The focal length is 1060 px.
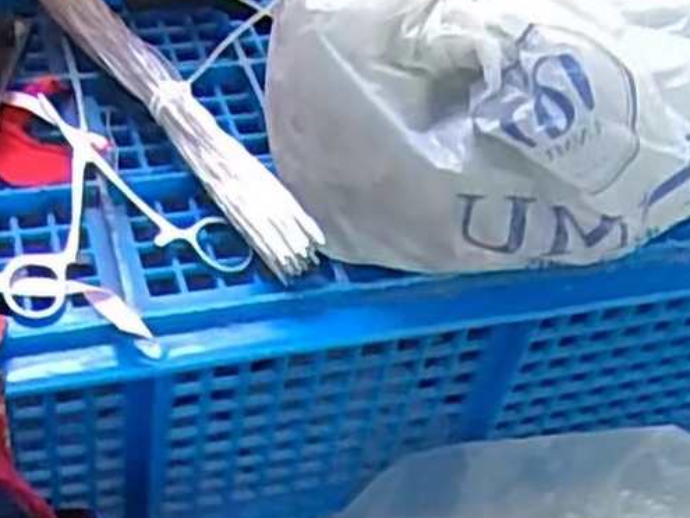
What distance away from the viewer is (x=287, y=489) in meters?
0.557

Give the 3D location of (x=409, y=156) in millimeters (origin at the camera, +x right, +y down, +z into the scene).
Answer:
(25, -42, 441)

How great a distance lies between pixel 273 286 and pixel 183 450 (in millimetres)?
103

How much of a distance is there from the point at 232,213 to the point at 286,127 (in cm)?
4.7

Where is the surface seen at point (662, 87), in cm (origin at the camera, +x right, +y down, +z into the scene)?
(13.4, -7.3, 47.5)

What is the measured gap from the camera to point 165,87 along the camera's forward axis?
520 mm

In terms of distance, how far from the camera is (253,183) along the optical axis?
0.481 m

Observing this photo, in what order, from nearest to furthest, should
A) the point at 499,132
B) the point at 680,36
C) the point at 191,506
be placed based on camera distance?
1. the point at 499,132
2. the point at 680,36
3. the point at 191,506

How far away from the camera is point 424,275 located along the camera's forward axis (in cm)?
47.6

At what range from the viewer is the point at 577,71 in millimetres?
418

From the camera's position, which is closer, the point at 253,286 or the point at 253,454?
the point at 253,286

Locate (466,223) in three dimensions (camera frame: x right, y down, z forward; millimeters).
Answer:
(50, -15, 456)

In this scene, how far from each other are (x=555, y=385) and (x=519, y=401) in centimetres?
2.0

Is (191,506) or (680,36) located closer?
(680,36)

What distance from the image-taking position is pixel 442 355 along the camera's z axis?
513 millimetres

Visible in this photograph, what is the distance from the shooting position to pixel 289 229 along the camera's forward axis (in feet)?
1.540

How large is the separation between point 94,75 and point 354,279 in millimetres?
186

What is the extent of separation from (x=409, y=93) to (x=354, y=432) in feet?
0.587

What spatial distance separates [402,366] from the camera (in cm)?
51.1

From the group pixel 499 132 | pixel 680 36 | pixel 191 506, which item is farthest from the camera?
pixel 191 506

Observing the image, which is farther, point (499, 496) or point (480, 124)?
point (499, 496)

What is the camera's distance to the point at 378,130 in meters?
0.444
